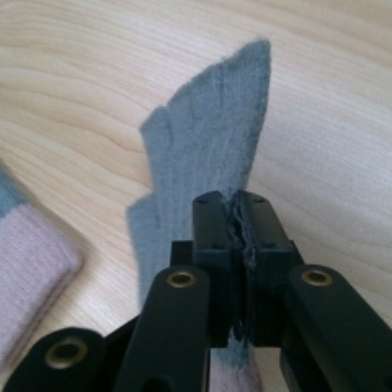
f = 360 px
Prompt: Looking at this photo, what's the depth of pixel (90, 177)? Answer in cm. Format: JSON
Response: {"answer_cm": 21.0}

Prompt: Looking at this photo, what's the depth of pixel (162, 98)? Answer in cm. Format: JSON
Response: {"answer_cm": 21.3}

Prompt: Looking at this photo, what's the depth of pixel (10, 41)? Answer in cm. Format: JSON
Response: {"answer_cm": 25.2}

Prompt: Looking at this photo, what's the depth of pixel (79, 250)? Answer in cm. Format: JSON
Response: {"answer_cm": 19.2}

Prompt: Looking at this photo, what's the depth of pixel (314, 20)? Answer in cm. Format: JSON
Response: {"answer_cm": 20.3}

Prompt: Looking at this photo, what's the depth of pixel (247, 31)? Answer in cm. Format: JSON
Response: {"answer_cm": 21.1}

